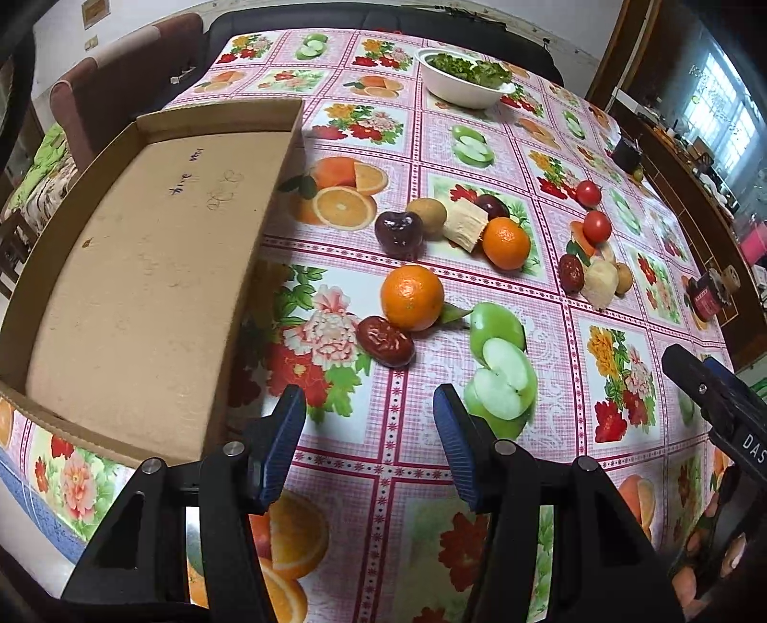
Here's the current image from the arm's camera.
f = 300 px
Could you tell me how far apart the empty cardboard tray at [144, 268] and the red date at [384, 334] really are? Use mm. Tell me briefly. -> Roughly 163 mm.
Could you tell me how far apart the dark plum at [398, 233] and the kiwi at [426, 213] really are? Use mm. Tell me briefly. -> Roughly 29 mm.
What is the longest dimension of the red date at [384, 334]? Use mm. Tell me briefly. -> It's about 32 mm long.
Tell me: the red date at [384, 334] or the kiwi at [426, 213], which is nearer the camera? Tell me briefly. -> The red date, I think.
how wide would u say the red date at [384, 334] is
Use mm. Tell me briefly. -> 19 mm, roughly.
